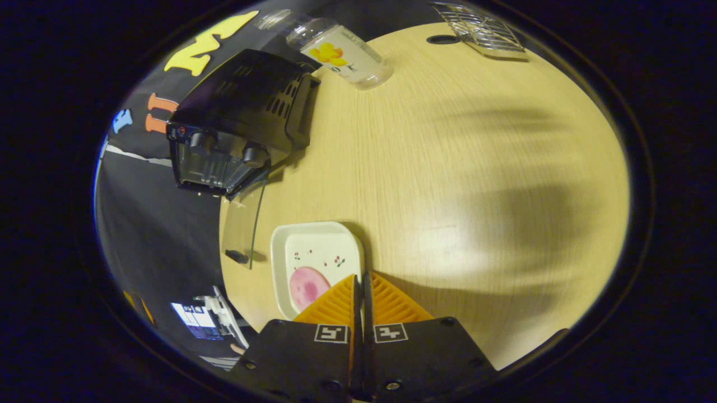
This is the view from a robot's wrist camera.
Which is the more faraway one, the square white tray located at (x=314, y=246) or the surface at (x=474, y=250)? Farther: the square white tray located at (x=314, y=246)
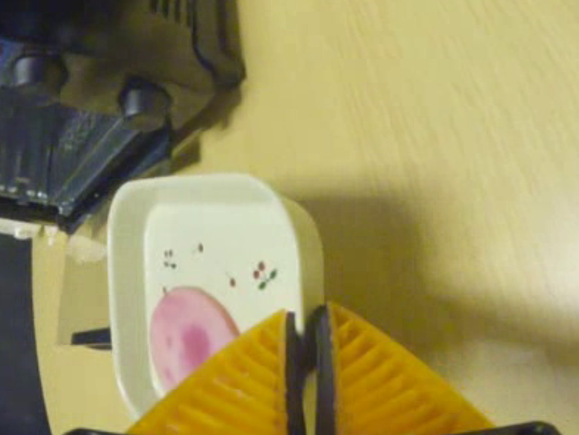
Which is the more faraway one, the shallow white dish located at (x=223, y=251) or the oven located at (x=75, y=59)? Farther: the oven
